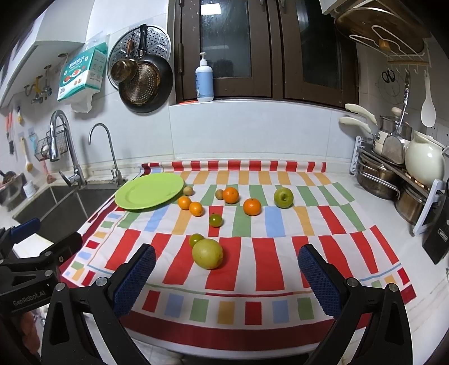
Tell me if the green apple seen at (283, 196) would slide into a 80 mm opening without touching the sides.
Yes.
Quick one: depth of the green apple seen at (283, 196), in mm? Roughly is fine.
396
Distance between the soap bottle seen at (203, 74) and the green plate seen at (150, 190) please
(Unit: mm) Roughly is fine.
426
